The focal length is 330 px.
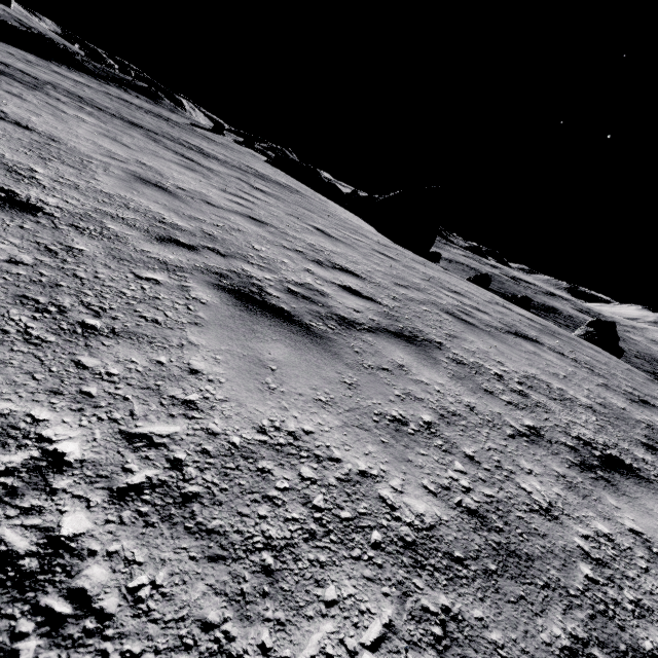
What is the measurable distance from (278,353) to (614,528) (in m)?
2.50

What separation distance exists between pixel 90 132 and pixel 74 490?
31.2 feet

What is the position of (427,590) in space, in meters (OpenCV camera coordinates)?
(0.38, 1.01, 1.27)

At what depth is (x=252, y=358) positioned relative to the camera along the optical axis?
7.18ft

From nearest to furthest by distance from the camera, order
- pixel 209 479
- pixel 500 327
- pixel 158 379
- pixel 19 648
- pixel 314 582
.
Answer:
pixel 19 648 < pixel 314 582 < pixel 209 479 < pixel 158 379 < pixel 500 327

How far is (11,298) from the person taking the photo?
176cm

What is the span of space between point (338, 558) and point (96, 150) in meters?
7.66

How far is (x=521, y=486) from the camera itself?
2.14 metres

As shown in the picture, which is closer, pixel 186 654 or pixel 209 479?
pixel 186 654

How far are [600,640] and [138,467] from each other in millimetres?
2038

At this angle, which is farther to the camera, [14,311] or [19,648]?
[14,311]

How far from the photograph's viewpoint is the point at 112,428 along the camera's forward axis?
134 centimetres

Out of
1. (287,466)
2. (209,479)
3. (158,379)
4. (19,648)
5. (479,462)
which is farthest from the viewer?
(479,462)

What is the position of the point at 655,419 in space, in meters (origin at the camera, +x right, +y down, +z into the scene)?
(4.98, 1.39, 5.02)

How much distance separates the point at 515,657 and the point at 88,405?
190 centimetres

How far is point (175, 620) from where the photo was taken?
91 centimetres

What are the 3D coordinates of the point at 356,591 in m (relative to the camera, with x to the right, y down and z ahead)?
(0.10, 0.93, 1.17)

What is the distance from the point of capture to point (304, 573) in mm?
1151

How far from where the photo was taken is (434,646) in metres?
1.11

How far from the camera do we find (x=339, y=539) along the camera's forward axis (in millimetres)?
1314

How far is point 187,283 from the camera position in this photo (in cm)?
277

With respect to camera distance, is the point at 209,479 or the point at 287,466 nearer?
the point at 209,479

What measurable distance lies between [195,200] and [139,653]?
6.07 metres
